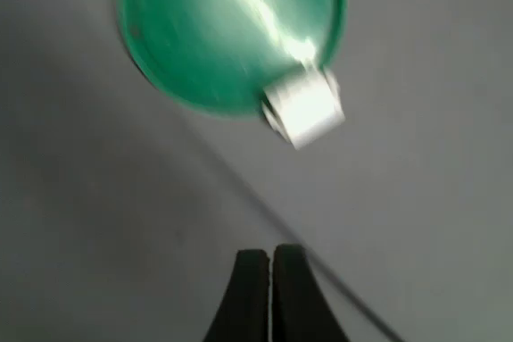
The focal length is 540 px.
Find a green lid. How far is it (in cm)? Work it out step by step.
Pixel: (227, 7)
Endpoints: (119, 19), (343, 19)
Span in pixels = 343 − 119 = 224 px
Physical span ≈ 8.9 cm
Distance = focal length × physical span ÷ span in pixels = 540 × 8.9 ÷ 224 = 21.5 cm
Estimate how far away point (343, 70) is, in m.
0.23
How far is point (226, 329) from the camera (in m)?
0.09
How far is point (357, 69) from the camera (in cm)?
22.9
